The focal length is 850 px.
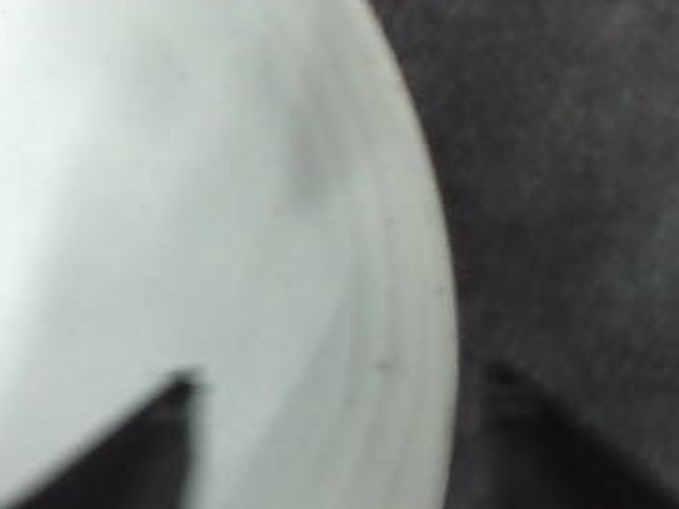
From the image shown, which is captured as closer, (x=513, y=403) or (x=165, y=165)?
(x=513, y=403)

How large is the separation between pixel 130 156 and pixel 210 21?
31 millimetres

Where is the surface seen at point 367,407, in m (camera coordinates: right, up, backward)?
(0.005, -0.025, -0.142)

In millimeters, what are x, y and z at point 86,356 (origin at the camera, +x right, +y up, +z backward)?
(-49, -20, -169)

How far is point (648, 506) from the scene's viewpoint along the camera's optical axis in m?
0.09

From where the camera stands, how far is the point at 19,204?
0.17m

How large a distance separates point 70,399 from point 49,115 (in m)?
0.06

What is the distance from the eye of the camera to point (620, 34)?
0.12m

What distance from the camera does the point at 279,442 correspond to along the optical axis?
152 mm

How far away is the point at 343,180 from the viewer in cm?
13.3

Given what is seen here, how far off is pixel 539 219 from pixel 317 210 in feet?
0.12

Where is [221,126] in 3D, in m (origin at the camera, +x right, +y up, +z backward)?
(-0.020, 0.021, -0.140)

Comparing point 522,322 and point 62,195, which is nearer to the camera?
point 522,322

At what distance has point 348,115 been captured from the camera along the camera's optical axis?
0.422ft

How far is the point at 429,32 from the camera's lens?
0.13 metres

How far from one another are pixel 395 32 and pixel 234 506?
0.298 feet

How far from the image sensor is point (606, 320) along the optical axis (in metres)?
0.13

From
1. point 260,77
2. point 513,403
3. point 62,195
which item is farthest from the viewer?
point 62,195

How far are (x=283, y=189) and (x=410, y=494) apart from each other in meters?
0.05

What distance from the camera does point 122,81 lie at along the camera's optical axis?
0.15 meters

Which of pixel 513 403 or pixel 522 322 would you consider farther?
pixel 522 322

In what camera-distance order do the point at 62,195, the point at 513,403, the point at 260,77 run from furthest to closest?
1. the point at 62,195
2. the point at 260,77
3. the point at 513,403

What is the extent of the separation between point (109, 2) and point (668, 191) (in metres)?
0.10
